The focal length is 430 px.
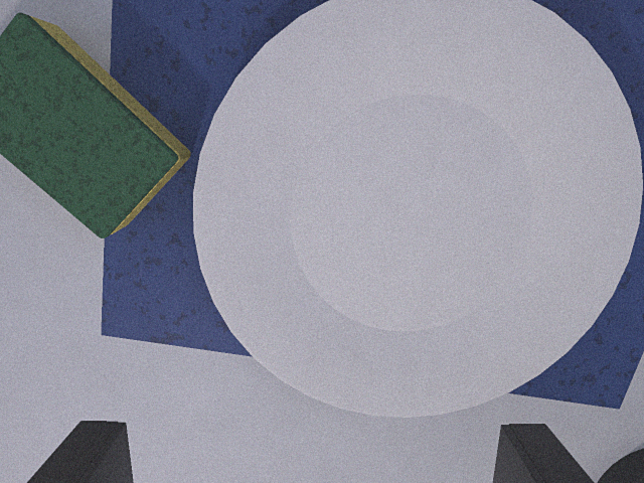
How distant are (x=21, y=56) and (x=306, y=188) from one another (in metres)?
0.149

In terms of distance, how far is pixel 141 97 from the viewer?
23.4cm

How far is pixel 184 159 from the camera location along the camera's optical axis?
0.762 feet

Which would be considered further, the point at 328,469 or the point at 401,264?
the point at 328,469

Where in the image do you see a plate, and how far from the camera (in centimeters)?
(417, 200), 24.8 centimeters

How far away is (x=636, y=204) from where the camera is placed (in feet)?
0.772

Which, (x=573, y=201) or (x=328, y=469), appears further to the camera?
(x=328, y=469)

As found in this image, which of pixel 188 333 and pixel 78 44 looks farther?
pixel 188 333

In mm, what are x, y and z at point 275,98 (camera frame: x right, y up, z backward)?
(-24, 74, -222)

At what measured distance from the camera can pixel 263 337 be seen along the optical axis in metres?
0.257

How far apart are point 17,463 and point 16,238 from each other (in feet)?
0.540

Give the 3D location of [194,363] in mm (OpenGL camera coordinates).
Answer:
(-83, -79, -280)

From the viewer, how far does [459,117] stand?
0.235m

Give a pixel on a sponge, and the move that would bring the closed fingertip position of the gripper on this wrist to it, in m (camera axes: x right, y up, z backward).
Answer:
[78, 129], offset (-0.116, 0.099, -0.121)

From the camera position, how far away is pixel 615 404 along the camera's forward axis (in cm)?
29.3

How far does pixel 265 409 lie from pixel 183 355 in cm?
6.5

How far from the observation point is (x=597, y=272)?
0.249 m

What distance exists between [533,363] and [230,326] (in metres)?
0.184

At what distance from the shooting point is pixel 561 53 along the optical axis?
8.49 inches
